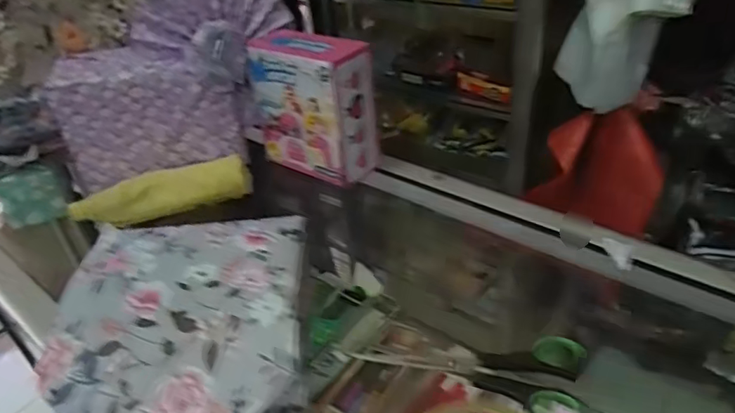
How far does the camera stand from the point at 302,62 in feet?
1.707

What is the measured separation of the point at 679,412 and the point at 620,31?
1036 millimetres

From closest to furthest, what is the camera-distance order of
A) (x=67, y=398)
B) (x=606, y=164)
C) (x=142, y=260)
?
(x=67, y=398) → (x=142, y=260) → (x=606, y=164)

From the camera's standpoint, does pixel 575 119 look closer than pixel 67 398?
No

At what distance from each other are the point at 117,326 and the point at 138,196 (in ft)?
0.808

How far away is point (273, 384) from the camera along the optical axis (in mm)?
299

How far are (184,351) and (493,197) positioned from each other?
0.340m

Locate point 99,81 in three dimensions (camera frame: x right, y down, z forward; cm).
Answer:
(-28.0, -13.1, 54.8)

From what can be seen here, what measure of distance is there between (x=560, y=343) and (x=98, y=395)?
297mm

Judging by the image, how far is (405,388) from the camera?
0.594 m

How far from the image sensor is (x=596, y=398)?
1.451 metres

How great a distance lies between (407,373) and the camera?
603 mm

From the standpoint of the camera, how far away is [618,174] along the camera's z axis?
1031 mm

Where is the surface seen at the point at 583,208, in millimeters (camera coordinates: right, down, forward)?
(447, 5, 1084)

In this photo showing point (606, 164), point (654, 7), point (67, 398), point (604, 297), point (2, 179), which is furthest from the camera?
point (604, 297)

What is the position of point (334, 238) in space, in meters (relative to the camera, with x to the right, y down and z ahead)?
(-0.106, 0.104, 1.707)

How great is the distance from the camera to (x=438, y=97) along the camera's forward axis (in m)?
1.303

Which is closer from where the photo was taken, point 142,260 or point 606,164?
point 142,260

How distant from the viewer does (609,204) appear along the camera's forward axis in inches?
41.07

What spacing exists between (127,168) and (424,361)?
418mm

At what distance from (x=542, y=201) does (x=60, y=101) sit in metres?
0.934

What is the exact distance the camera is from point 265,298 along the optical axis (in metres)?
0.332

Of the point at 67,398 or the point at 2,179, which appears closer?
the point at 67,398
